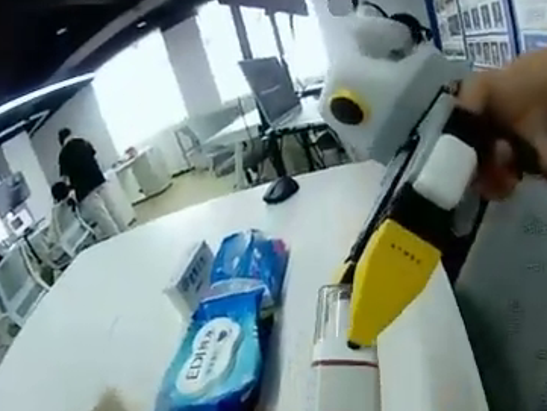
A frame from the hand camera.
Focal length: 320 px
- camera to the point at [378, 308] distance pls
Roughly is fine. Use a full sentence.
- The range from the camera to the point at [378, 308] is 11 cm.
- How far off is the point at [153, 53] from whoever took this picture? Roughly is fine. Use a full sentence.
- The depth of the point at [153, 53] is 422 cm.
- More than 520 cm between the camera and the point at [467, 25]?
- No.
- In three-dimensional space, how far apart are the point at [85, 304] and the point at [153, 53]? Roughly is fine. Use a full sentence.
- The distance of the point at [85, 304] from the point at [153, 53] is about 459 cm.
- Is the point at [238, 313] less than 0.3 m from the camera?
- No.
